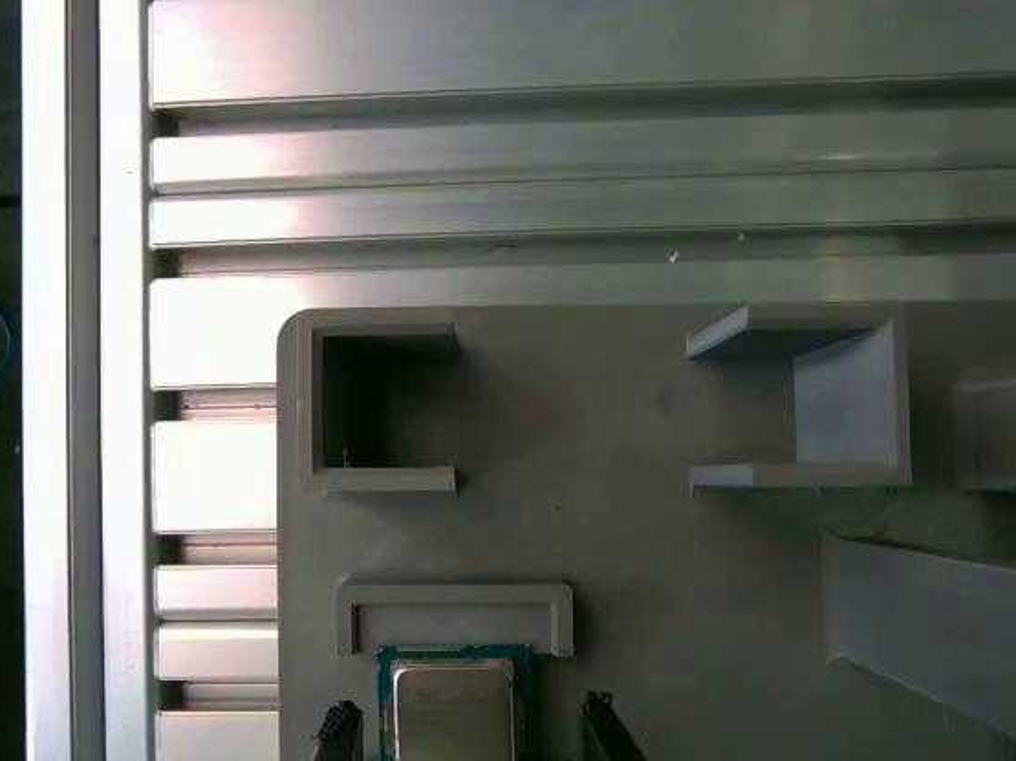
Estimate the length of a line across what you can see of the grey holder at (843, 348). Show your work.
Real size ≈ 3.8 cm
Edge pixels: (796, 308), (801, 488)
Size in the image = √((801 - 796)² + (488 - 308)²) = 180 px
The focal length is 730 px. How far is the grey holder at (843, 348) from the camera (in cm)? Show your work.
Depth = focal length · real size / size in the image = 730 · 3.8 / 180 = 15.4 cm
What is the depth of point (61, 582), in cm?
20.0
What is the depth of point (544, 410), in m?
0.189
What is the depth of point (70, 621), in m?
0.200
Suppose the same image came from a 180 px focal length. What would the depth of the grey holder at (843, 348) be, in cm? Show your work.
Depth = focal length · real size / size in the image = 180 · 3.8 / 180 = 3.8 cm
